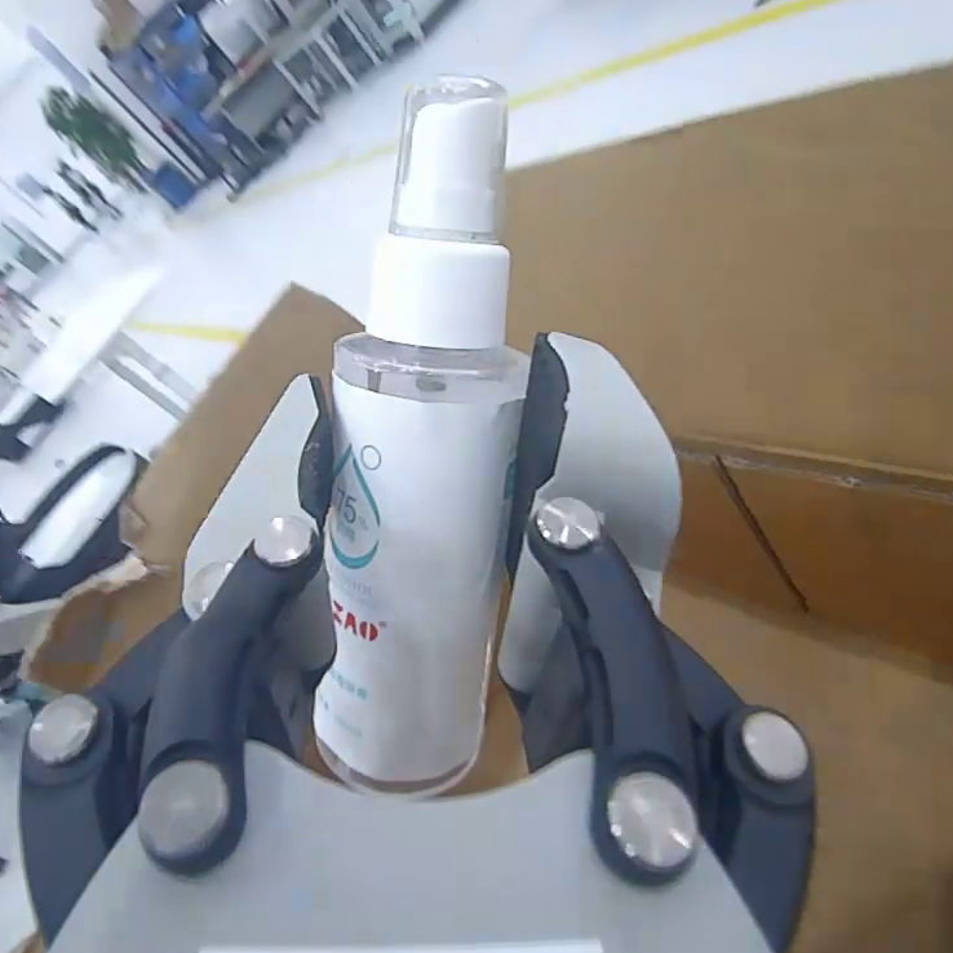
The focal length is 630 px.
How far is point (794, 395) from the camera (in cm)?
19.8
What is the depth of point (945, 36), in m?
1.350
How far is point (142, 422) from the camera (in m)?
3.135
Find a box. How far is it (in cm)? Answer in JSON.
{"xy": [952, 341], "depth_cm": 16.1}
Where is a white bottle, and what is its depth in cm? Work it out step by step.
Position in the image: (430, 388)
Opposite edges: (337, 431), (516, 440)
Apparent span = √((516 − 337)² + (440 − 431)²) = 179 px
Real span ≈ 3.3 cm
Depth = focal length × real span ÷ apparent span = 630 × 3.3 ÷ 179 = 11.6 cm
